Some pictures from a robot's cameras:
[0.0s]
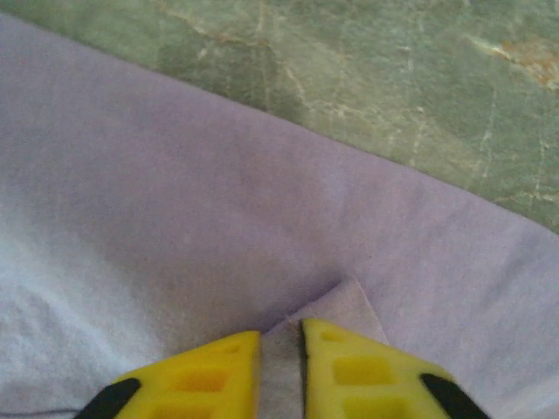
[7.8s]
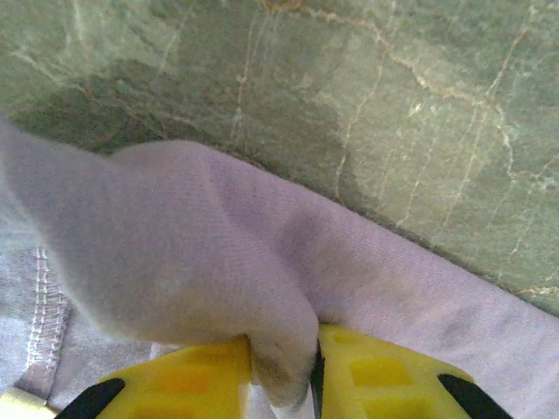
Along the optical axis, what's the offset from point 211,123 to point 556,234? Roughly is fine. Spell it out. twenty-two millimetres
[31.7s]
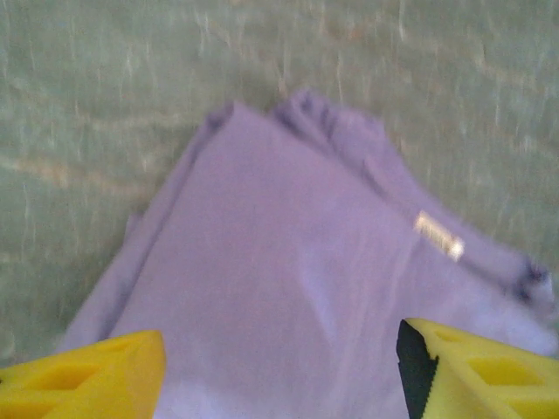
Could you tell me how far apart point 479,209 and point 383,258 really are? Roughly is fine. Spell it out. seventy-nine millimetres
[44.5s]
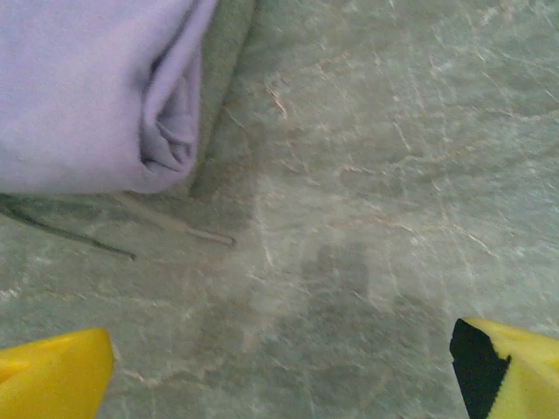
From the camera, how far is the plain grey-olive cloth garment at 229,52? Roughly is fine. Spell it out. one hundred fifty-four millimetres
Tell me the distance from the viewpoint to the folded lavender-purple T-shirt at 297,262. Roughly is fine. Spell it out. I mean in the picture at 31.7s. two hundred ten millimetres
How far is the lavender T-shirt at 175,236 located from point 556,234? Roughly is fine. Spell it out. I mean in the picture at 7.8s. ninety-one millimetres
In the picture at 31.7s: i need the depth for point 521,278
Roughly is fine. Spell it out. two hundred fifty-five millimetres
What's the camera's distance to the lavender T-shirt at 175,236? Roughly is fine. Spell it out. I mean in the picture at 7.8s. sixty-four millimetres
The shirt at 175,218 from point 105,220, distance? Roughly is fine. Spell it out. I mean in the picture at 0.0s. nineteen millimetres
